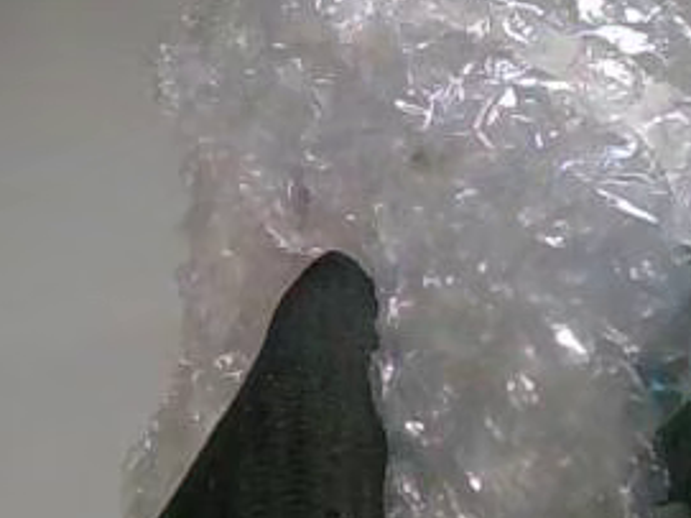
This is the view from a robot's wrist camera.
> Is pixel x=342, y=470 or is pixel x=294, y=65 the farther one from the camera?
pixel x=294, y=65
> Which one is closer to the lens, pixel x=534, y=458 or pixel x=235, y=37, in this image?
pixel x=534, y=458
> If I'm looking through this camera, how far away is pixel x=600, y=21 in centimetres?
around 10.5 centimeters
> Let me know whether pixel x=177, y=501 is farther from the camera than 10 centimeters.
no
